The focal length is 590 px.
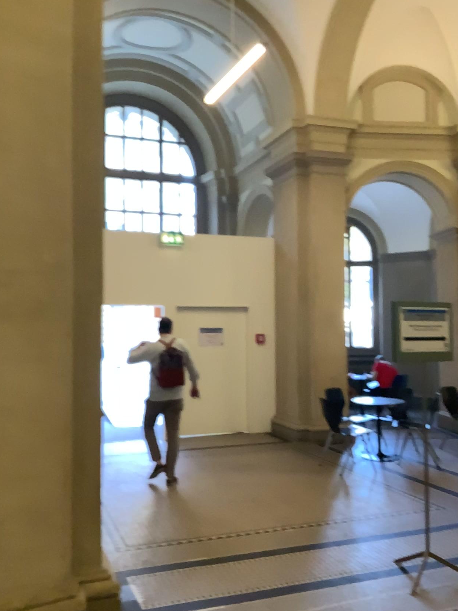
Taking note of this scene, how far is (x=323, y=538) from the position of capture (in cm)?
448

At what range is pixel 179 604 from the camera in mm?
3488

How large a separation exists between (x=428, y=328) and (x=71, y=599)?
279 centimetres

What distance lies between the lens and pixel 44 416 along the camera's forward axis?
10.3 ft

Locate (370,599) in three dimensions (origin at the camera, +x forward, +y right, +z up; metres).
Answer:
(3.53, 0.84, -1.74)

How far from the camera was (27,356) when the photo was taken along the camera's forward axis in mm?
3111

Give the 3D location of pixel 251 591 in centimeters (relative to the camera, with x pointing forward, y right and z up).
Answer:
(365, 14, -175)

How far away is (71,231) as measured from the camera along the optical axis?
334cm

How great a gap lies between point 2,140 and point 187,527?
3.23 m

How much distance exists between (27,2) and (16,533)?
9.13ft

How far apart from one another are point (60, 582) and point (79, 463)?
61 centimetres

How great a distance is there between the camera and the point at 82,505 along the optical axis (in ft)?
11.0

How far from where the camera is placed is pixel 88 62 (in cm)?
346

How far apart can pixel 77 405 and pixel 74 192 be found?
1205 mm

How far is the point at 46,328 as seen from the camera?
10.5 ft

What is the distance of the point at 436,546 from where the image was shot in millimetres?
4284

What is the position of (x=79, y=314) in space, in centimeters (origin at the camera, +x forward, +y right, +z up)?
(342, -86, -5)
